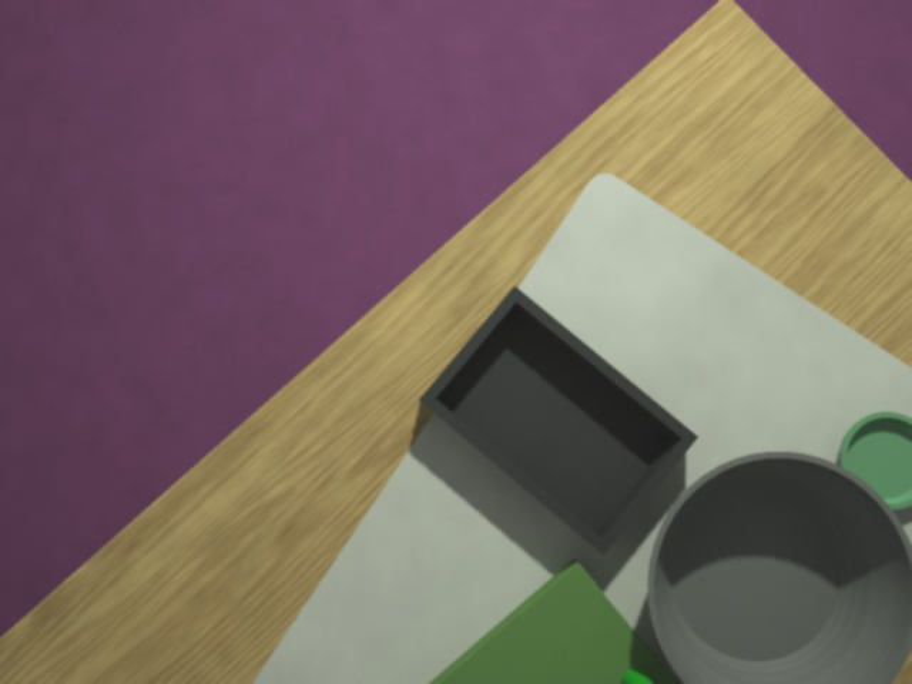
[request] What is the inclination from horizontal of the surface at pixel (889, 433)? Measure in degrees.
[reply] 0 deg
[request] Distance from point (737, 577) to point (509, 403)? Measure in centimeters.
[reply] 16.4 centimeters
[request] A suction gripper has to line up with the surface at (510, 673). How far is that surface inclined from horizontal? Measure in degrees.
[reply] 0 deg
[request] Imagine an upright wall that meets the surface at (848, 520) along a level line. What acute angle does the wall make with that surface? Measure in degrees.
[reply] 28 deg
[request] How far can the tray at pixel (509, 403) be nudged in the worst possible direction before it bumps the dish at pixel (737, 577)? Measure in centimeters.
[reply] 1.4 centimeters
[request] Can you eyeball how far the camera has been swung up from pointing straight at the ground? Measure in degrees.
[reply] 6 deg
